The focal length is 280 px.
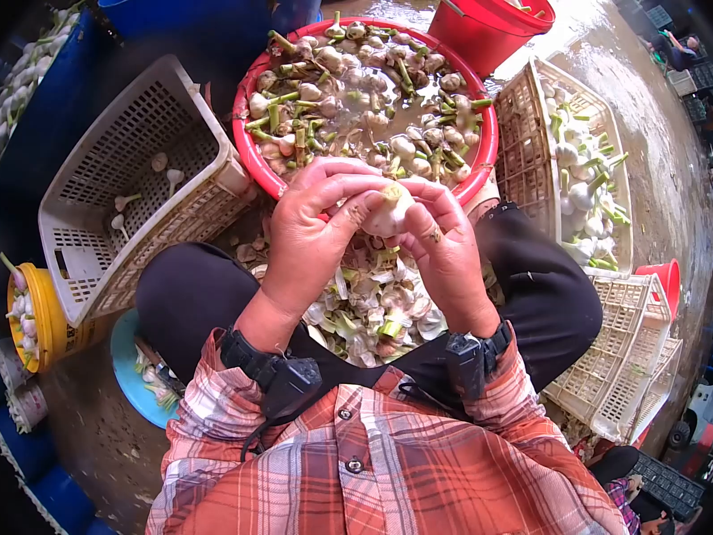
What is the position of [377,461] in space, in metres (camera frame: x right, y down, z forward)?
(0.017, 0.157, 0.182)

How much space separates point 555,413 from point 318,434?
1.083 m

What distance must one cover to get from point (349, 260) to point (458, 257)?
0.389 m

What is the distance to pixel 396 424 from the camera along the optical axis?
23.1 centimetres

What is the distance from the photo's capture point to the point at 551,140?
1.370 ft

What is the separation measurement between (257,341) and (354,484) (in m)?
0.142

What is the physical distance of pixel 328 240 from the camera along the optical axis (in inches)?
8.47

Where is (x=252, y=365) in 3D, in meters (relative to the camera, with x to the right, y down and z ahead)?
(-0.091, 0.085, 0.217)

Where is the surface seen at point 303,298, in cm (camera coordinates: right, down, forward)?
(-4.3, 2.5, 21.8)

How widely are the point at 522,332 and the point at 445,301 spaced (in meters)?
0.167

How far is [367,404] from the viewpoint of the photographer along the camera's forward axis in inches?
10.85

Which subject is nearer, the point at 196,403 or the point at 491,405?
the point at 196,403

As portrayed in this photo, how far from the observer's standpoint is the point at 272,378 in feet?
0.720

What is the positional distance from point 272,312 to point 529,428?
11.78 inches

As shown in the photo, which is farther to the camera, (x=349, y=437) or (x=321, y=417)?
(x=321, y=417)

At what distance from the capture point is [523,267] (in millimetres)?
376

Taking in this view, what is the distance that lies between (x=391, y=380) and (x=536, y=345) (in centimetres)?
21.6

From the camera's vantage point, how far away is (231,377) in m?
0.210

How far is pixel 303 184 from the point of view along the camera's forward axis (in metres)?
0.219

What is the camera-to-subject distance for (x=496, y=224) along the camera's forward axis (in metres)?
0.512
